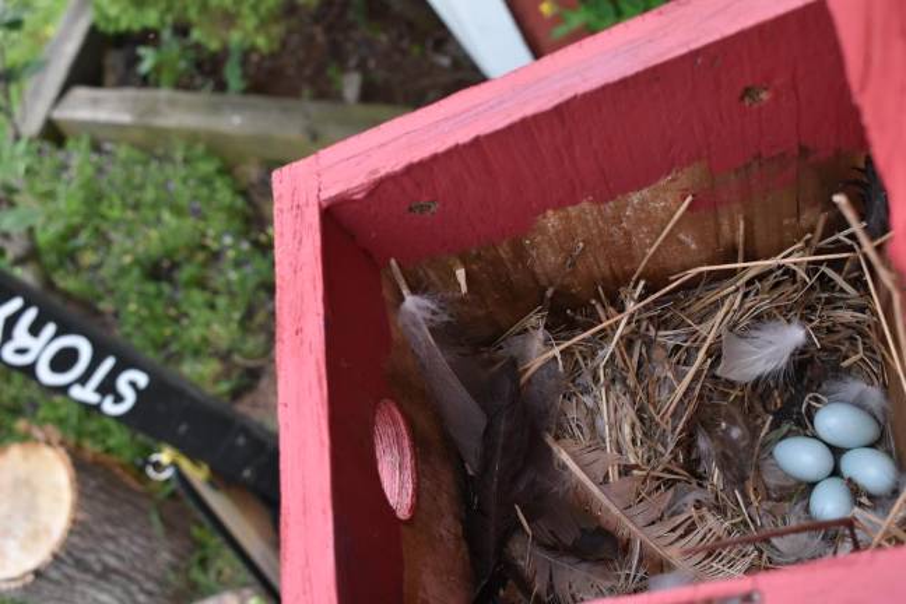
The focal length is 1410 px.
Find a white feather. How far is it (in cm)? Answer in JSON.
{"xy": [443, 378], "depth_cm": 44.0}
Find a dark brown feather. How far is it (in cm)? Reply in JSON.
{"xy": [498, 477], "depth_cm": 43.2}
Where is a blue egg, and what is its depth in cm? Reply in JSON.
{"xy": [846, 425], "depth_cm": 43.8}
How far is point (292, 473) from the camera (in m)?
0.380
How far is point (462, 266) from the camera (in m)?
0.441
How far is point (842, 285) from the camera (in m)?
0.442
